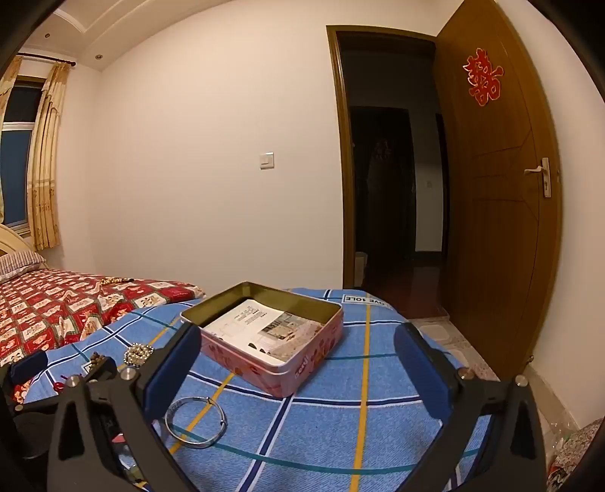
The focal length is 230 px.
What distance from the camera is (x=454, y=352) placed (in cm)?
101.9

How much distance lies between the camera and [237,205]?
1.387 m

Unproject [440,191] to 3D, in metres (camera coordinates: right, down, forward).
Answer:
(1.926, -0.894, 2.562)

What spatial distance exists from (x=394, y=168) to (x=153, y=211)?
2.674m

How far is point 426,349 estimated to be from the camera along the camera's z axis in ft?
0.249

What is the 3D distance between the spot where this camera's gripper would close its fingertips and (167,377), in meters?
0.078

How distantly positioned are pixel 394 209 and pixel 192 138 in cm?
241.5

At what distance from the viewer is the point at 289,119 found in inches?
47.88

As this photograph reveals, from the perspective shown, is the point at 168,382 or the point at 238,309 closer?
the point at 168,382

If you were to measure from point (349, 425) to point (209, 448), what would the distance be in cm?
13.0

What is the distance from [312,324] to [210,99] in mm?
1597

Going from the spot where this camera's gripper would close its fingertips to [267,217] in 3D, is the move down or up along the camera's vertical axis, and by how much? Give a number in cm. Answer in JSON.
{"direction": "up", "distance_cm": 28.9}

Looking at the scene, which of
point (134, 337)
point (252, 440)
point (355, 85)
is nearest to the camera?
point (252, 440)

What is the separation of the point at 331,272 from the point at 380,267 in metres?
1.505

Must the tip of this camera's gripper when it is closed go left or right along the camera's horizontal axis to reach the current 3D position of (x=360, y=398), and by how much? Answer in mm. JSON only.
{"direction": "right", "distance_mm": 66}

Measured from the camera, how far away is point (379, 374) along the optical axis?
0.229m

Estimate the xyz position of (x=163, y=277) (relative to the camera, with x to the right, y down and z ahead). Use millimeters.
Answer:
(-1025, 148, 1593)

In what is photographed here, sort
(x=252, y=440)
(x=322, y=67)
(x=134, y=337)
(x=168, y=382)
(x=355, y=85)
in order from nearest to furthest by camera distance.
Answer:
(x=168, y=382) → (x=252, y=440) → (x=134, y=337) → (x=322, y=67) → (x=355, y=85)

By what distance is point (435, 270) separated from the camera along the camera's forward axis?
2.452 metres

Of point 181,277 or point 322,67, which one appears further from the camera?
point 181,277

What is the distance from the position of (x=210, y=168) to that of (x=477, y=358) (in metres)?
1.985

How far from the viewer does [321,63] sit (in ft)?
3.546

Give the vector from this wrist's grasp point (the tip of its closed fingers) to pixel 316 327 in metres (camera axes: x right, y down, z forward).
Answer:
(0.030, 0.068, 0.213)

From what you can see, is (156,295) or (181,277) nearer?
(156,295)

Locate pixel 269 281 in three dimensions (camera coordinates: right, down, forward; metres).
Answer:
(-0.165, 0.144, 1.483)

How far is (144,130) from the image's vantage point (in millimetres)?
1325

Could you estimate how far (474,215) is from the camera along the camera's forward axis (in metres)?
1.044
